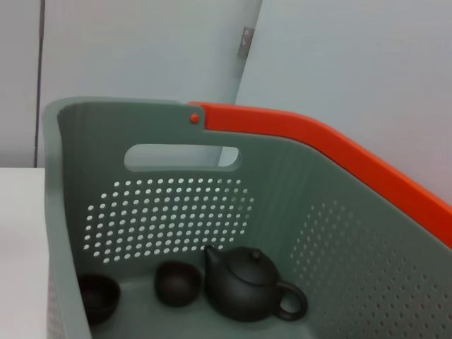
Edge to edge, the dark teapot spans 8 cm.
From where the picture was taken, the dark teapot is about 40 cm away.
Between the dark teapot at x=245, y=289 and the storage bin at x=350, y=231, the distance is 11 cm.
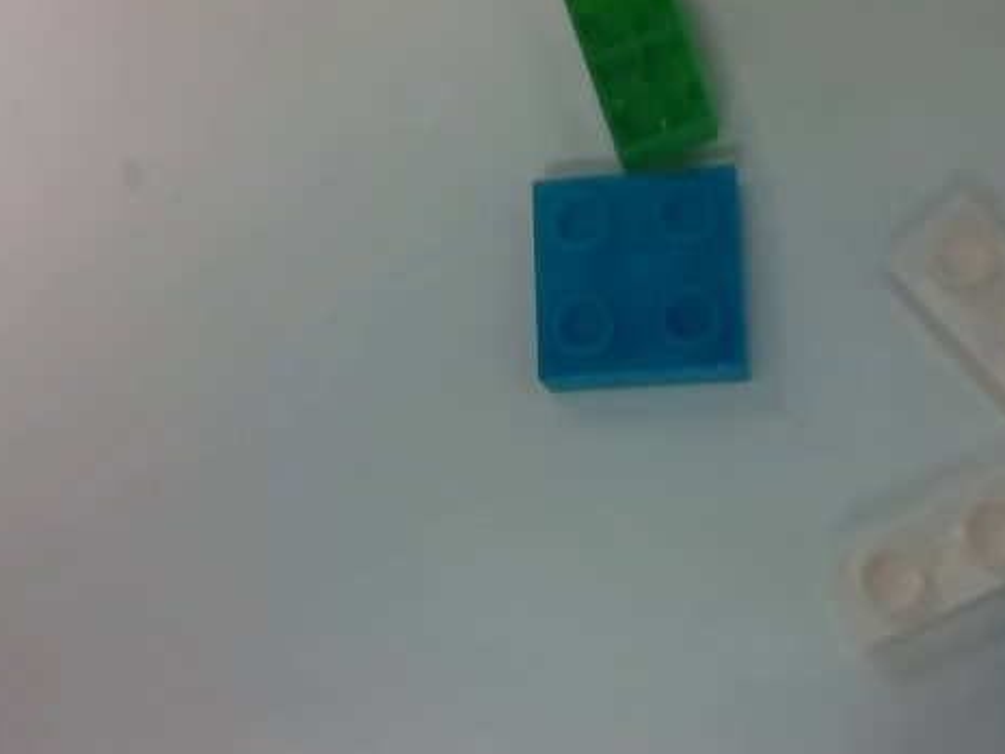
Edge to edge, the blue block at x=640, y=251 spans 3 cm.
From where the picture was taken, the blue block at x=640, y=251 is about 19 cm away.
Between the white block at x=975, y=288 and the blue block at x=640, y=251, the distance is 5 cm.
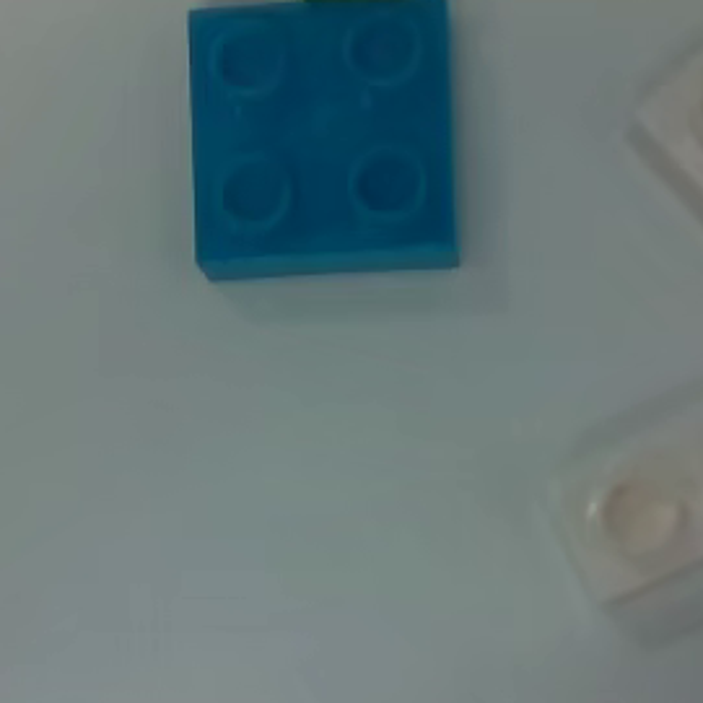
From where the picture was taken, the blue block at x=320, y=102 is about 18 cm away.
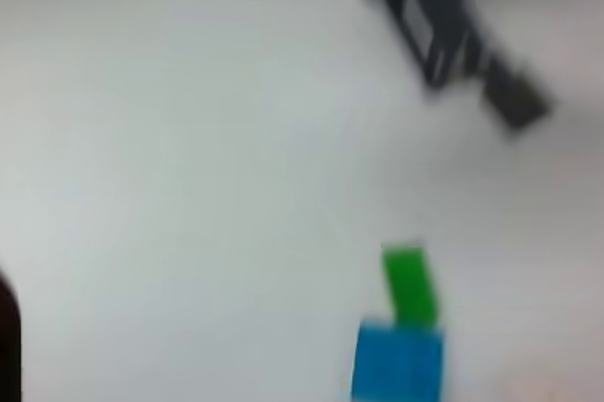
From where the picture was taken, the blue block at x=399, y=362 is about 33 cm away.
